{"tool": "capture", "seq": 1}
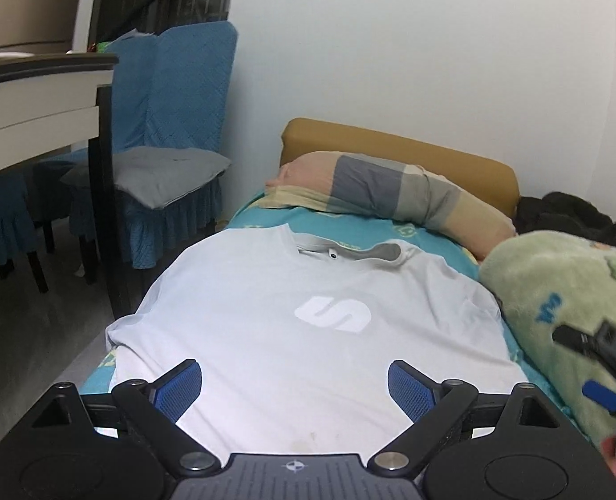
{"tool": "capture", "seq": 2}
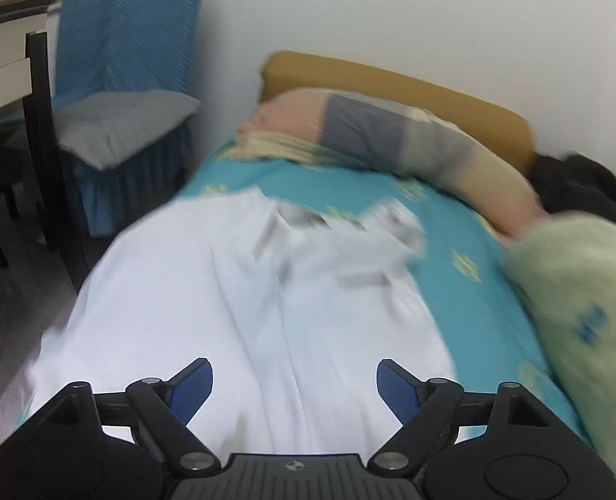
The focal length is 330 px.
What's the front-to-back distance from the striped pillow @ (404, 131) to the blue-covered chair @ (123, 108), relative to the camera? Roughly 9.3 cm farther from the camera.
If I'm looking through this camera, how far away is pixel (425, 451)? Approximately 6.0 cm.
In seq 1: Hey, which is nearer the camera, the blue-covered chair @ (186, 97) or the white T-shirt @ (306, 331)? The white T-shirt is closer to the camera.
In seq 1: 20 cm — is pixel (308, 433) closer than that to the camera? no
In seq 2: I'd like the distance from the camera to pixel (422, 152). I'd say 60.7 cm.
